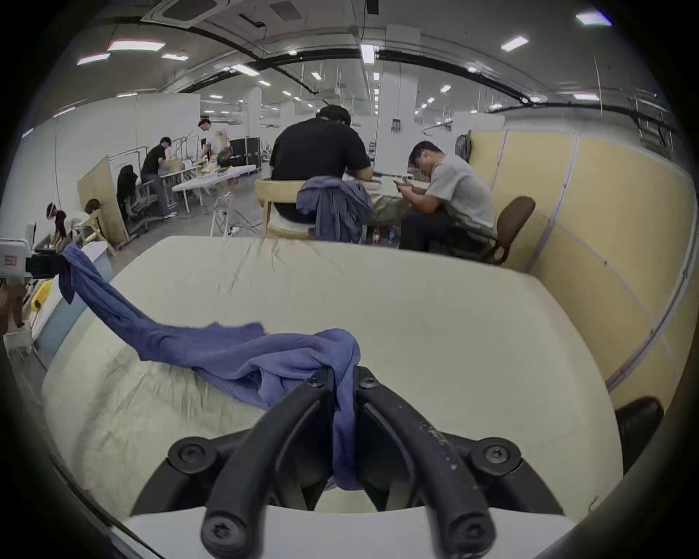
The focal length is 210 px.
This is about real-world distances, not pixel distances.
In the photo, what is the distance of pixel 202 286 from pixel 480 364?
0.819 m

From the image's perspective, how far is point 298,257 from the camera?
72.1cm

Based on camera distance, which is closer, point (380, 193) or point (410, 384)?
point (410, 384)

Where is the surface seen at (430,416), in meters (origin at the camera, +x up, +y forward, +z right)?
(-0.252, 0.309, 0.150)

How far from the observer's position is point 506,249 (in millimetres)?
1032

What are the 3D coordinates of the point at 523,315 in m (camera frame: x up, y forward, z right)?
(-0.120, 0.533, 0.590)

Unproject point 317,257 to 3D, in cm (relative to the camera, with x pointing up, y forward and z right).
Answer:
(7.9, 72.5, -11.6)

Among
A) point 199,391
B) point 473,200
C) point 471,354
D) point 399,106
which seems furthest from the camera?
point 399,106

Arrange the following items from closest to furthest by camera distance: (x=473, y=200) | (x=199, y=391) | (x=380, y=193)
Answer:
(x=199, y=391) < (x=473, y=200) < (x=380, y=193)

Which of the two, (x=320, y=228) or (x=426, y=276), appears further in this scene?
(x=320, y=228)

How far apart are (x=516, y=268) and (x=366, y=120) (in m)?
6.359

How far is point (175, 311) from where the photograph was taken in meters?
0.459

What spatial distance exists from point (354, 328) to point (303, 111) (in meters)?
7.683

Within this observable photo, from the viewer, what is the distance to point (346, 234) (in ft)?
3.034

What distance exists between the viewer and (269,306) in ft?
1.694

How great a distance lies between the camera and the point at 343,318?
19.83 inches

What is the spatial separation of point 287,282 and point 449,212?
3.200 ft

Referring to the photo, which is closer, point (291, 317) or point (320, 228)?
point (291, 317)

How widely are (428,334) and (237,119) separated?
8.450 meters

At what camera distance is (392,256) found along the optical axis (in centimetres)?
76.9

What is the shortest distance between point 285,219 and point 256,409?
3.275 ft

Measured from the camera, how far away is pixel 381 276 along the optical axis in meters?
0.659

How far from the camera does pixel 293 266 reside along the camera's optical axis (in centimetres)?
67.6
